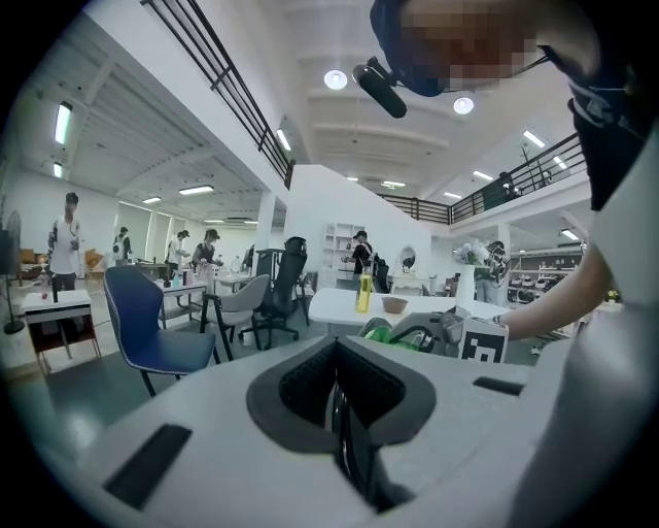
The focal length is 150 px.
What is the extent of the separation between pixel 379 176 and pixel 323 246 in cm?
584.5

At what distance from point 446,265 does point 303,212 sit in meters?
6.133

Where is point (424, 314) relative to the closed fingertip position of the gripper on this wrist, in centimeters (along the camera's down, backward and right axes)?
(3.0, -10.2, 13.7)

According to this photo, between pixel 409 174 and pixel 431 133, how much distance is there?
2.543m

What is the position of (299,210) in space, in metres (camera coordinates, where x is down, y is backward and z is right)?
(-1.233, -3.697, -0.795)

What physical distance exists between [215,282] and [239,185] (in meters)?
2.317

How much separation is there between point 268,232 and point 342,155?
17.285 feet

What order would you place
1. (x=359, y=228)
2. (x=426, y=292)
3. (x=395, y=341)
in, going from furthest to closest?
(x=359, y=228), (x=426, y=292), (x=395, y=341)

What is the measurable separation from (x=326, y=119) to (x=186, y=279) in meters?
6.015

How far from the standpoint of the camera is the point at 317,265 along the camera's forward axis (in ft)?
11.615

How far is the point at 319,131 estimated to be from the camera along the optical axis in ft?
15.756

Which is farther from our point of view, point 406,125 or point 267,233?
point 406,125

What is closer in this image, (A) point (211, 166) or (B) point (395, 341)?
(B) point (395, 341)

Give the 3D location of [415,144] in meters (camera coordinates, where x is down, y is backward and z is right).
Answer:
(-4.400, -4.652, 3.198)

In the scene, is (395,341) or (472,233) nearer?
(395,341)

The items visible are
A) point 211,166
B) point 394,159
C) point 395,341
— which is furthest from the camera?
point 394,159

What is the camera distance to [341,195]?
3634mm

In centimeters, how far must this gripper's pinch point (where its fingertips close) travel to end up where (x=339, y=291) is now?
86.5

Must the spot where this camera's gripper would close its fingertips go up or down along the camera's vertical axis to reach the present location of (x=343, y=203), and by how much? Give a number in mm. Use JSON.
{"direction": "up", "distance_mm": 1432}

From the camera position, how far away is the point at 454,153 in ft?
13.374

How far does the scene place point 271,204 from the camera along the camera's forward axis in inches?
119.41

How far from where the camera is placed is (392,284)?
125.63 inches

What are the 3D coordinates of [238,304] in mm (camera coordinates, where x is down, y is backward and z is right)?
(288, -903, -605)

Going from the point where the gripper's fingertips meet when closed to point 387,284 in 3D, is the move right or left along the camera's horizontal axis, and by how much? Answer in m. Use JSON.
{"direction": "right", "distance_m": 1.252}

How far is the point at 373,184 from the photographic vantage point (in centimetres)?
748.5

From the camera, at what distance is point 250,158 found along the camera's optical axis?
207.2cm

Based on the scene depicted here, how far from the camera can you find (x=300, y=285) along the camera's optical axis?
204.9 centimetres
